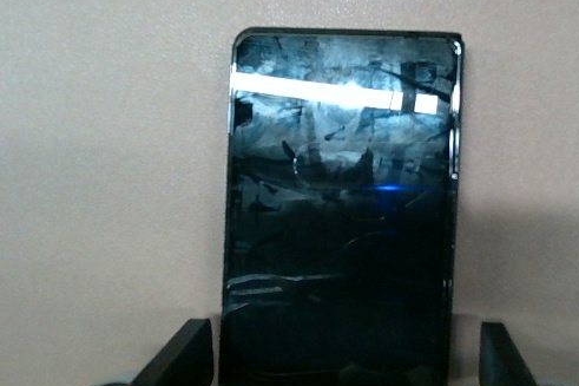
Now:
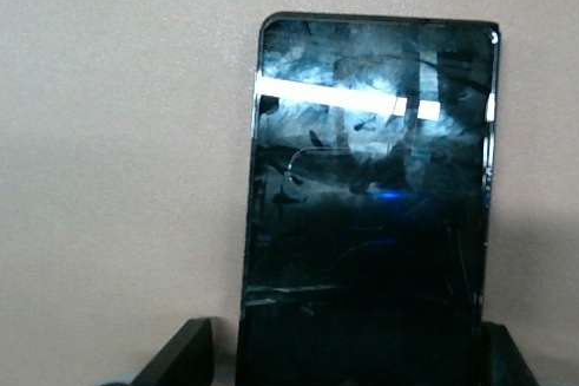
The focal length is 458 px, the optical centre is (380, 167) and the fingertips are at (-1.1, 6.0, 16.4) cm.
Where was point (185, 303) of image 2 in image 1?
[170, 308]
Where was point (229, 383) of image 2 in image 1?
[215, 381]
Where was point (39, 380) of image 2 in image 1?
[37, 378]
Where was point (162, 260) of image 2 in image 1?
[147, 266]
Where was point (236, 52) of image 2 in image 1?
[212, 66]
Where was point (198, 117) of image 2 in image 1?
[178, 129]
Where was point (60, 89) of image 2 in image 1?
[45, 105]
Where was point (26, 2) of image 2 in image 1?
[9, 22]
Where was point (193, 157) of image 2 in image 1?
[174, 168]
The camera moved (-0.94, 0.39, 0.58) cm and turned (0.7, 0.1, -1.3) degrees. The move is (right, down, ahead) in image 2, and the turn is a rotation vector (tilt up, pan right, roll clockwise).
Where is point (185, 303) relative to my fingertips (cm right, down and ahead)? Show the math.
Match in image 1: (170, 308)
Lens distortion: small, but the shift is too small to rely on once the turn is undone
Estimated depth ≈ 14.9 cm
Right of the camera = (x − centre x) × depth / focal length = (185 − 380) × 14.9 / 458 = -6.3 cm
Down from the camera = (y − centre y) × depth / focal length = (303 − 167) × 14.9 / 458 = 4.4 cm
From the fingertips = (right, down, depth) − fingertips = (-6.3, 4.4, 14.9) − (-1.1, 6.0, 16.4) = (-5.2, -1.6, -1.5) cm
Between the fingers? no
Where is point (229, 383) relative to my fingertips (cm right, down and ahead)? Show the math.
Match in image 1: (215, 381)
Lens distortion: small
Without the rotation = (215, 381) rotated by (-0.7, -0.1, 1.3) degrees = (208, 384)
Disparity in x = 208 − 229 = -21 px
Pixels from centre = 208 − 380 = -172 px
Depth = (focal length × move right − pixels from centre × move ahead) / disparity = (458 × (-0.94) − (-172) × 0.58) / (-21) = (-430.52 − (-99.76)) / (-21) = -330.76 / (-21) = 15.8 cm
Right of the camera = (x − centre x) × depth / focal length = (229 − 380) × 15.8 / 458 = -5.2 cm
Down from the camera = (y − centre y) × depth / focal length = (383 − 167) × 15.8 / 458 = 7.5 cm
From the fingertips = (right, down, depth) − fingertips = (-5.2, 7.5, 15.8) − (-1.1, 6.0, 16.4) = (-4.1, 1.5, -0.6) cm
Between the fingers? maybe
